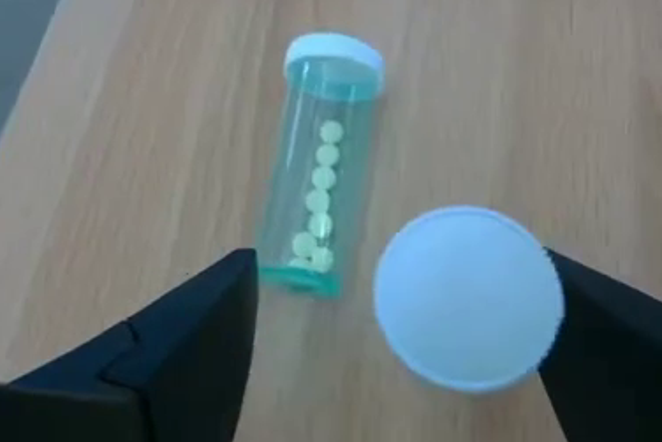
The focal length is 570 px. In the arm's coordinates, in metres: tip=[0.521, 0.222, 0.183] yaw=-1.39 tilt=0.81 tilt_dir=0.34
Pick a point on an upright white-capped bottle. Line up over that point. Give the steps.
Upright white-capped bottle: at (469, 298)
Going straight down, the gripper lands at: (387, 273)
Offset right in the picture ≈ 0.013 m
Offset up in the picture ≈ -0.012 m
Picture right, in the arm's axes = (cos(yaw), sin(yaw)) = (cos(-1.39), sin(-1.39)) = (0.180, -0.984)
Picture up, in the arm's axes = (-sin(yaw), cos(yaw)) = (0.984, 0.180)
Move = offset right × picture right + offset up × picture up = 0.013 × (0.180, -0.984) + (-0.012) × (0.984, 0.180) = (-0.009, -0.015) m
Target = tip + move = (0.521, 0.222) + (-0.009, -0.015) = (0.512, 0.207) m
Distance to move = √((-0.009)² + (-0.015)²) = 0.017 m
Lined up before the move (within 0.02 m)? 0.017 < 0.02, so yes
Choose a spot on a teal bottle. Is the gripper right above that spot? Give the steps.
Teal bottle: at (321, 169)
Going straight down, the gripper lands at: (387, 273)
Offset right in the picture ≈ -0.017 m
Offset up in the picture ≈ 0.034 m
Picture right, in the arm's axes = (cos(yaw), sin(yaw)) = (cos(-1.39), sin(-1.39)) = (0.180, -0.984)
Picture up, in the arm's axes = (-sin(yaw), cos(yaw)) = (0.984, 0.180)
Move = offset right × picture right + offset up × picture up = -0.017 × (0.180, -0.984) + 0.034 × (0.984, 0.180) = (0.030, 0.023) m
Target = tip + move = (0.521, 0.222) + (0.030, 0.023) = (0.551, 0.245) m
Distance to move = √(0.030² + 0.023²) = 0.038 m
Lined up (within 0.02 m)? 0.038 ≥ 0.02, so no
